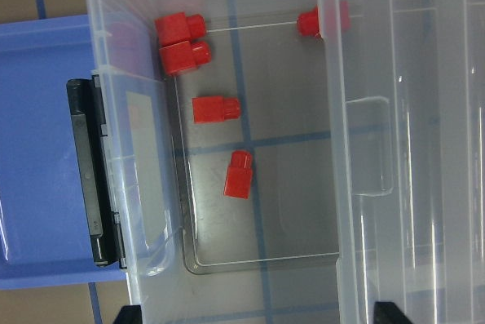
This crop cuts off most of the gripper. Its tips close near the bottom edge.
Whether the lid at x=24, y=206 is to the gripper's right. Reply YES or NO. NO
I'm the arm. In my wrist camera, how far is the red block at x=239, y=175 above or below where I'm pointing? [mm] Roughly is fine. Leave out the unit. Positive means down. -22
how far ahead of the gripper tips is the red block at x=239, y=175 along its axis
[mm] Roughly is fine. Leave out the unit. 312
